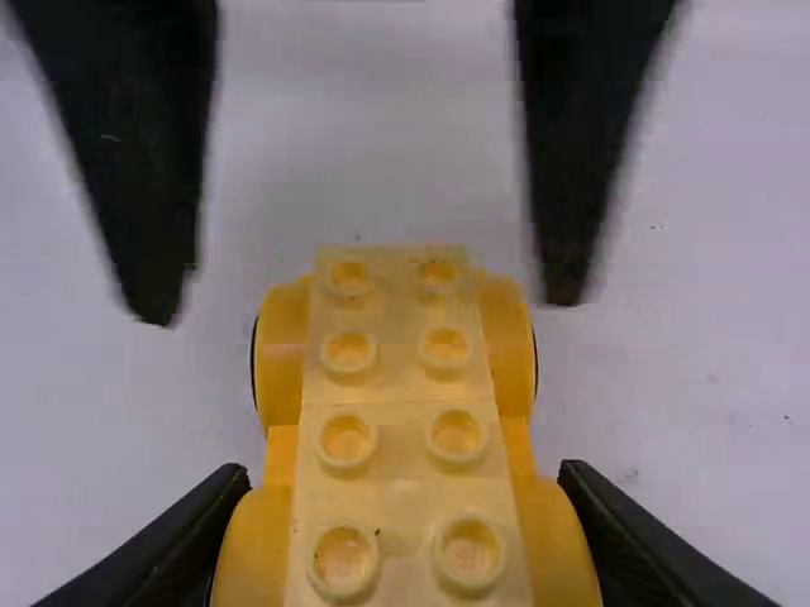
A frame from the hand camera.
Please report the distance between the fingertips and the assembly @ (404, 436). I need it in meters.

0.028m

